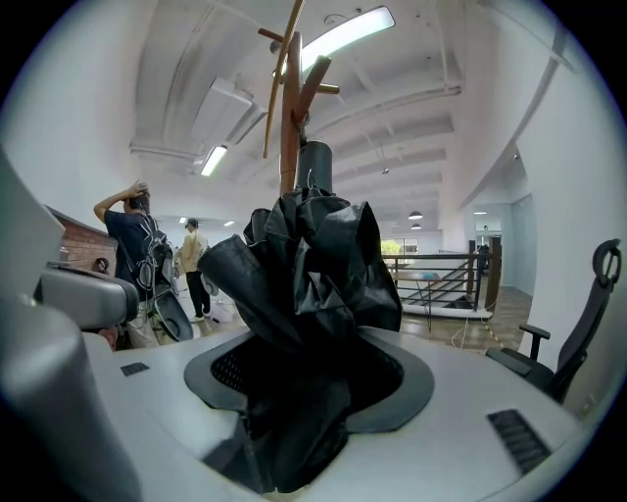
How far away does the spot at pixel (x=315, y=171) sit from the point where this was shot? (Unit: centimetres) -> ~12.2 centimetres
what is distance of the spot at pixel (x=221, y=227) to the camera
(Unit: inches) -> ~156.4 inches
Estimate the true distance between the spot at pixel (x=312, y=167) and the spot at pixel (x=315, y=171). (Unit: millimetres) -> ~6 millimetres
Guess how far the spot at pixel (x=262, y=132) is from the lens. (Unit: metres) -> ~2.204 metres
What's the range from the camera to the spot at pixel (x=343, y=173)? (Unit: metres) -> ~3.884 metres
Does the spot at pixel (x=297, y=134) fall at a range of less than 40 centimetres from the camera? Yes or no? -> yes
